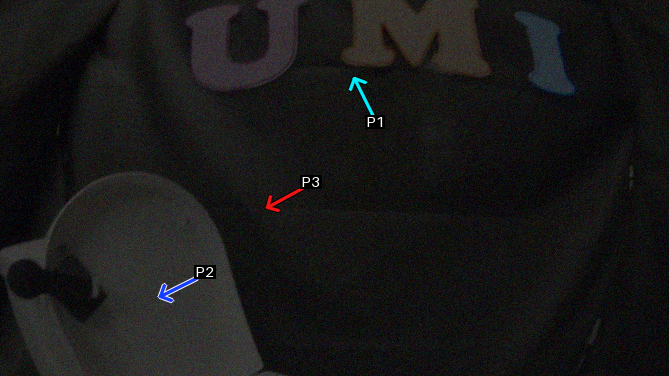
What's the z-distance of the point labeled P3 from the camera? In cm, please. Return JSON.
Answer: {"estimate_cm": 73}
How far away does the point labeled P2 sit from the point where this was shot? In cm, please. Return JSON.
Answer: {"estimate_cm": 43}
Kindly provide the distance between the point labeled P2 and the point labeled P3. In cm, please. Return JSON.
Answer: {"estimate_cm": 34}
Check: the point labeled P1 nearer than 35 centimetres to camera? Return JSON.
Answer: {"estimate": false}
